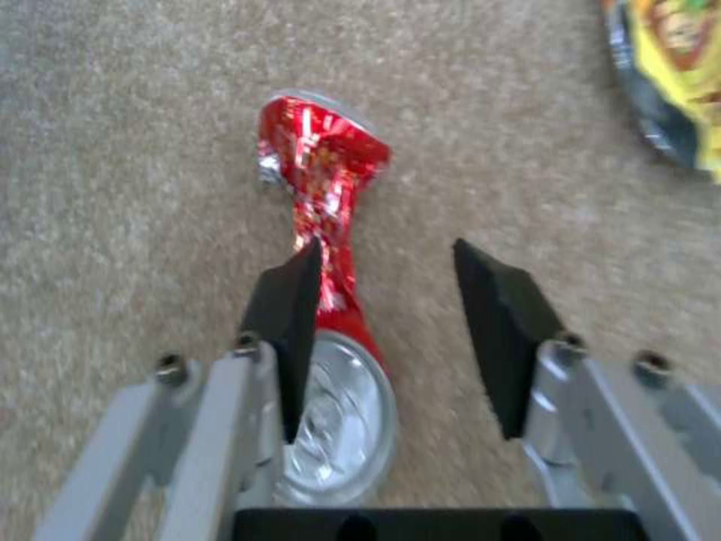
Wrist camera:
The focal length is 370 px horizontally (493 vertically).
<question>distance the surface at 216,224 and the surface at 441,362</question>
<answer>10.5 cm</answer>
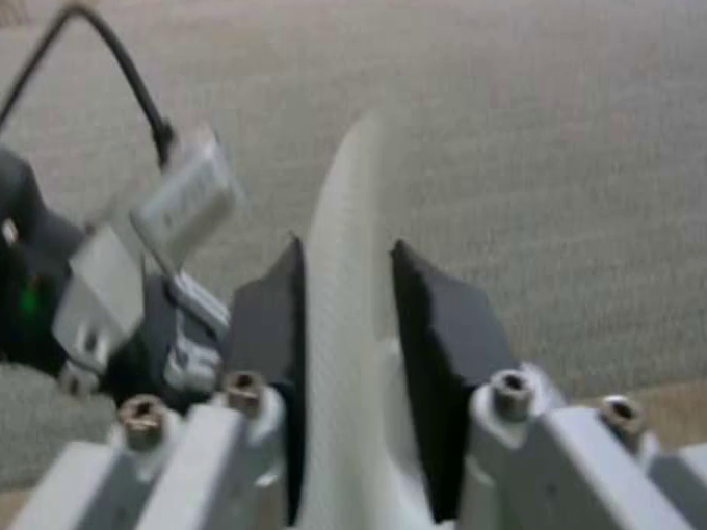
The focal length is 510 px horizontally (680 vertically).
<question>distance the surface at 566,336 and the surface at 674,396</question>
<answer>13.6 cm</answer>
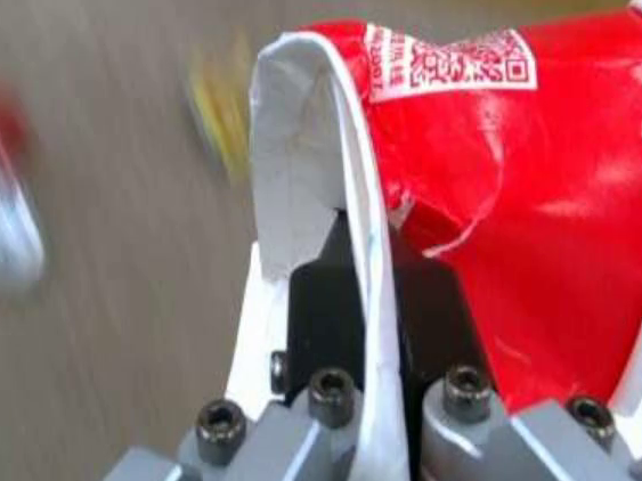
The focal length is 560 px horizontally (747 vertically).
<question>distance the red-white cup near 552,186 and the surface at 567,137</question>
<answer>1.2 cm</answer>
